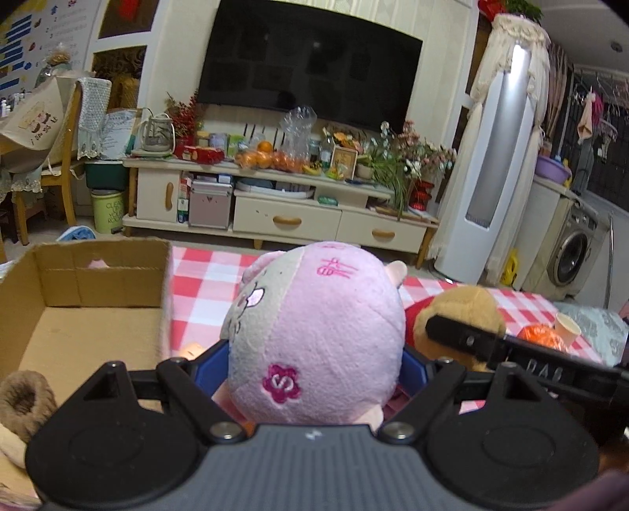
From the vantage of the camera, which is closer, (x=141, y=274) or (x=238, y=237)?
(x=141, y=274)

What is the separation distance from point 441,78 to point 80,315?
1861 mm

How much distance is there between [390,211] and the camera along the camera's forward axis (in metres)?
1.429

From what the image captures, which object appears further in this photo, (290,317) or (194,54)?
(194,54)

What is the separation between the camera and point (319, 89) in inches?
49.66

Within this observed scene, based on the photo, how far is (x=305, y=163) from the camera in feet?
4.279

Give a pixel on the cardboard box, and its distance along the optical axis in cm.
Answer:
(79, 334), 25.5 cm

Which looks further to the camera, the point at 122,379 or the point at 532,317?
the point at 532,317

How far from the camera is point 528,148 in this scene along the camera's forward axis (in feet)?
3.708

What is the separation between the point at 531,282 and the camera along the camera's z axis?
1575 mm

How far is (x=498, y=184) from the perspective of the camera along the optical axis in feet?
4.100

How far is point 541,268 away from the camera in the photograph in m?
1.500

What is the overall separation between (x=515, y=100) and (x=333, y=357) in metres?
1.634

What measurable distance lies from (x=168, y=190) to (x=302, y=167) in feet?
2.084

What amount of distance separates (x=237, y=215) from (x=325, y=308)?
4.204 ft

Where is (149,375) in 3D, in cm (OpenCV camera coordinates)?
(-5.4, 3.4, 8.2)

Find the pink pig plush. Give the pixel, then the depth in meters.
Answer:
(315,334), 0.100 meters

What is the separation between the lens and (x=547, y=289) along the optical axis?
5.053 feet

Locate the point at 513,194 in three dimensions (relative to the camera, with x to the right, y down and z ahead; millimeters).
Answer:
(1069, -417, 1256)
